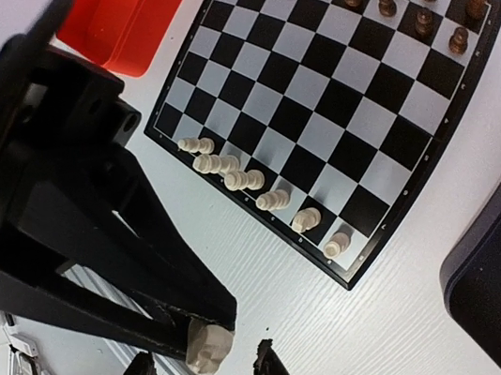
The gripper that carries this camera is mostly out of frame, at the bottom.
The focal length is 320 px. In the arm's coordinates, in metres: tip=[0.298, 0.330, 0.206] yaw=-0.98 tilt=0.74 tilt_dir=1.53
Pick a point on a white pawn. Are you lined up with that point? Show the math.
White pawn: pixel (235, 179)
Where the gripper would land, going straight down: (203, 367)
Gap right in the picture ~ -0.073 m (measured parallel to the ground, though from here the point appears right of the landing spot)
Gap up in the picture ~ 0.062 m
Picture right, in the arm's axes = (cos(yaw), sin(yaw)) = (cos(-0.98), sin(-0.98)) = (0.557, -0.830)
Picture up, in the arm's axes = (-sin(yaw), cos(yaw)) = (0.830, 0.557)
Move = gap right * picture right + gap up * picture up = -0.073 * (0.557, -0.830) + 0.062 * (0.830, 0.557) = (0.011, 0.095) m
New position = tip + move = (0.298, 0.330) + (0.011, 0.095) = (0.309, 0.425) m
Length of the move = sqrt(0.011**2 + 0.095**2) = 0.096 m
Lined up (within 0.02 m)? 0.096 >= 0.02, so no
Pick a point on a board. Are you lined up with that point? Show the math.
Board: pixel (327, 95)
Where the gripper would land, going straight down: (203, 367)
Gap right in the picture ~ -0.007 m (measured parallel to the ground, though from here the point appears right of the landing spot)
Gap up in the picture ~ 0.133 m
Picture right, in the arm's axes = (cos(yaw), sin(yaw)) = (cos(-0.98), sin(-0.98)) = (0.557, -0.830)
Picture up, in the arm's axes = (-sin(yaw), cos(yaw)) = (0.830, 0.557)
Move = gap right * picture right + gap up * picture up = -0.007 * (0.557, -0.830) + 0.133 * (0.830, 0.557) = (0.106, 0.080) m
New position = tip + move = (0.298, 0.330) + (0.106, 0.080) = (0.404, 0.410) m
Length of the move = sqrt(0.106**2 + 0.080**2) = 0.133 m
Lined up (within 0.02 m)? 0.133 >= 0.02, so no
